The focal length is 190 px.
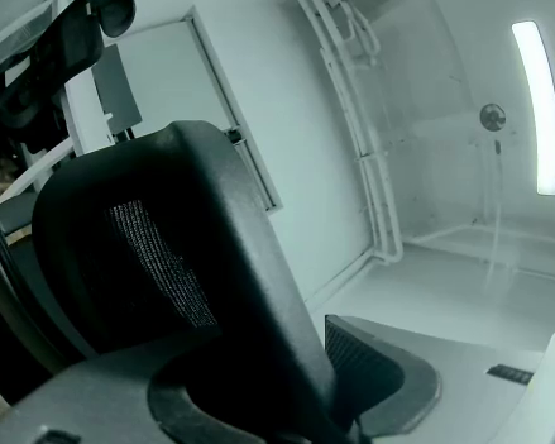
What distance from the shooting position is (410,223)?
2.296m

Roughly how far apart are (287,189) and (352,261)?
1.254 meters

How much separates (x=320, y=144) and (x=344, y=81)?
0.687 meters

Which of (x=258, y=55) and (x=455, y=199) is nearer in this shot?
(x=258, y=55)

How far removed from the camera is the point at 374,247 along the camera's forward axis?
2268 mm

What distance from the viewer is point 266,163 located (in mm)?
1637

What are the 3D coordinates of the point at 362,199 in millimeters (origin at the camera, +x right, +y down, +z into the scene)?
(1042, -285, 2219)

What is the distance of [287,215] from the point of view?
178.5 centimetres

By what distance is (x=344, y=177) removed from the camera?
6.737 ft

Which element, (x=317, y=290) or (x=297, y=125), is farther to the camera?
(x=317, y=290)

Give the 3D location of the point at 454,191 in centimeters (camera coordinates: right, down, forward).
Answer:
(207.7, -37.1, 172.6)

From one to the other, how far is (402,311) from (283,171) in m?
1.898

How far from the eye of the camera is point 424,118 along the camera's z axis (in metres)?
1.643

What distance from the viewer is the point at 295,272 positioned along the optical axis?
6.206ft

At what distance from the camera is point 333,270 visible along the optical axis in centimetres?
212.3

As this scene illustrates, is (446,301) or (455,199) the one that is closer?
(446,301)

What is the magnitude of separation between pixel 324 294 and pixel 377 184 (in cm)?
136.8

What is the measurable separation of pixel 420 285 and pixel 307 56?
2.893 meters

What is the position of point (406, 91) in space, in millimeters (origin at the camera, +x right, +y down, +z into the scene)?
(1418, -1481, 1637)

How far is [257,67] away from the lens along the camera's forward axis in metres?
1.487

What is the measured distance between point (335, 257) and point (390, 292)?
0.785 metres
